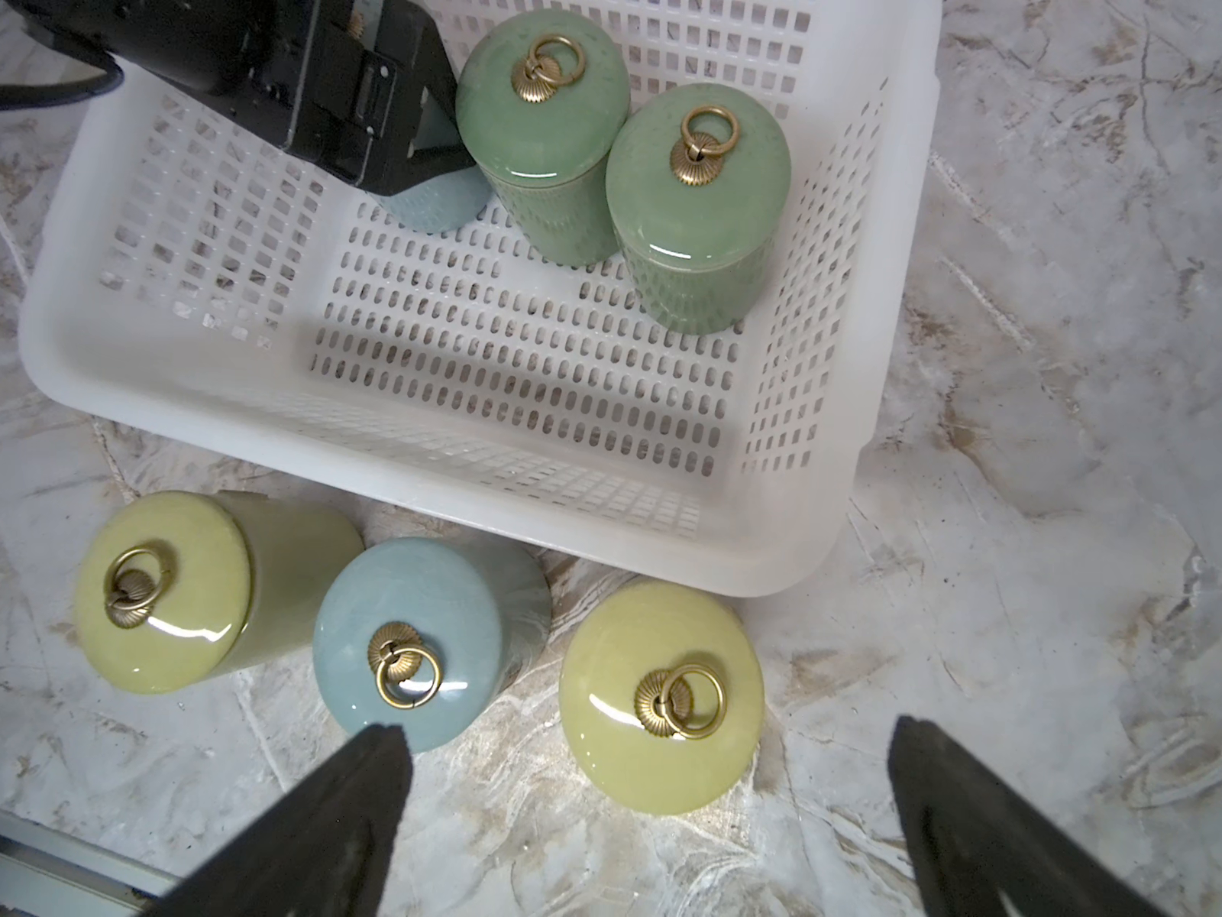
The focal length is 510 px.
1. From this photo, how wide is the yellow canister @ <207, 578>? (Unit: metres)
~0.074 m
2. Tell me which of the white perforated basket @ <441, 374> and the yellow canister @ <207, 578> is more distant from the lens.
the white perforated basket
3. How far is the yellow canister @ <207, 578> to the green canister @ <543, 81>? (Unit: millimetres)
~237 mm
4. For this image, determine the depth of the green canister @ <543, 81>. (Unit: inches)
~8.6 in
